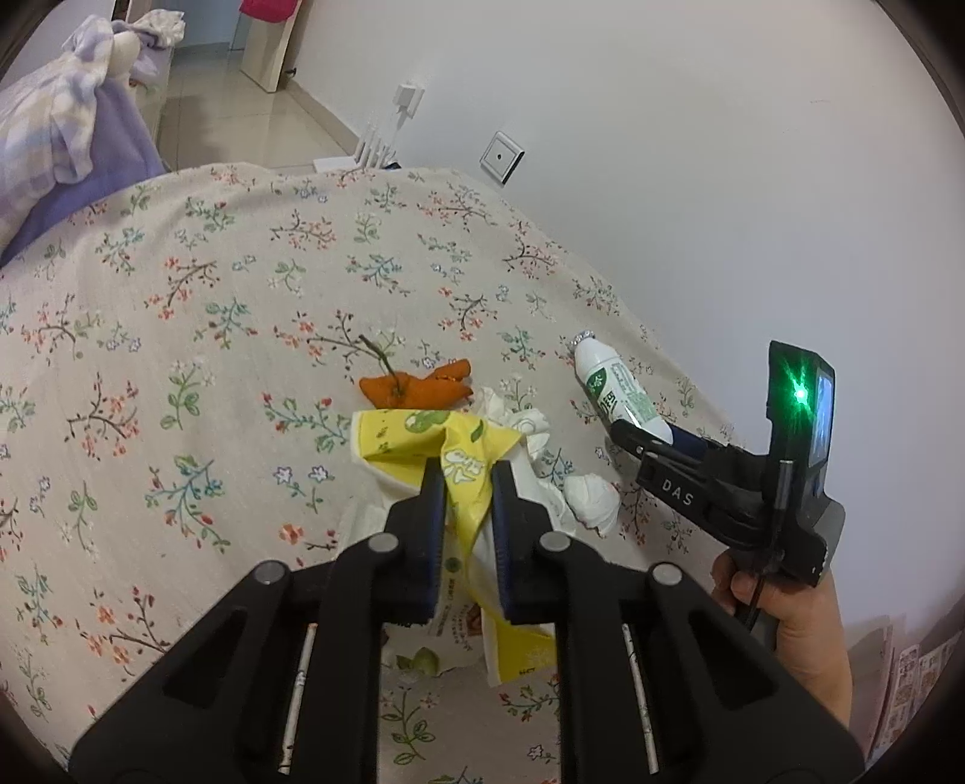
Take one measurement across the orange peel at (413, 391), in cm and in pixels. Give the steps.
True span ≈ 6.1 cm
Edges: (369, 401), (467, 381)
Apparent span = sqrt((467 - 369)^2 + (401 - 381)^2) = 100 px
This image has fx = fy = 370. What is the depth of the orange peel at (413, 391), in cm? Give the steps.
Distance from the camera = focal length * true span / apparent span = 370 * 6.1 / 100 = 22.6 cm
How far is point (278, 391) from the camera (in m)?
0.184
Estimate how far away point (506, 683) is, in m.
0.139
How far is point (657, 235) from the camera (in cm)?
50.1
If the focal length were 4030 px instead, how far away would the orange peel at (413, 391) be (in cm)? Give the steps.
Distance from the camera = focal length * true span / apparent span = 4030 * 6.1 / 100 = 245.8 cm
